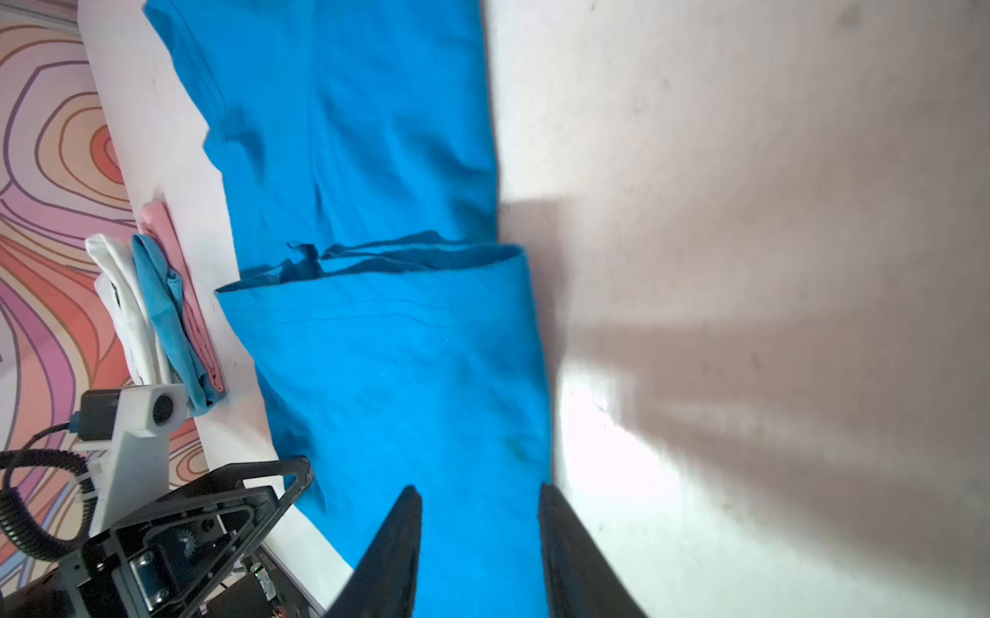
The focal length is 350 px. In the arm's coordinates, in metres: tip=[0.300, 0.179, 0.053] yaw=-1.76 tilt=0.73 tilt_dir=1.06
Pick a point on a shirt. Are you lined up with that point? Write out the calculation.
Shirt: pixel (386, 348)
Going straight down, the gripper lands at: (541, 437)
Error right in the image ≈ -0.066 m
Error up in the image ≈ 0.021 m
Image right, in the arm's axes = (cos(yaw), sin(yaw)) = (cos(-1.76), sin(-1.76)) = (-0.188, -0.982)
Image up, in the arm's axes = (-sin(yaw), cos(yaw)) = (0.982, -0.188)
Move = error right × image right + error up × image up = -0.066 × (-0.188, -0.982) + 0.021 × (0.982, -0.188) = (0.033, 0.061) m
Target = tip + move = (0.300, 0.179) + (0.033, 0.061) = (0.333, 0.240) m
Length of the move = √(0.033² + 0.061²) = 0.069 m
Lined up (within 0.02 m)? 0.069 ≥ 0.02, so no
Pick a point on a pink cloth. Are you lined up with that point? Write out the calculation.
Pink cloth: pixel (197, 326)
Going straight down, the gripper lands at: (541, 437)
Error right in the image ≈ -0.441 m
Error up in the image ≈ -0.046 m, ignoring height (the point only appears above the landing spot because of the viewpoint)
Image right, in the arm's axes = (cos(yaw), sin(yaw)) = (cos(-1.76), sin(-1.76)) = (-0.188, -0.982)
Image up, in the arm's axes = (-sin(yaw), cos(yaw)) = (0.982, -0.188)
Move = error right × image right + error up × image up = -0.441 × (-0.188, -0.982) + (-0.046) × (0.982, -0.188) = (0.038, 0.442) m
Target = tip + move = (0.300, 0.179) + (0.038, 0.442) = (0.338, 0.621) m
Length of the move = √(0.038² + 0.442²) = 0.444 m
Lined up (within 0.02 m)? 0.444 ≥ 0.02, so no
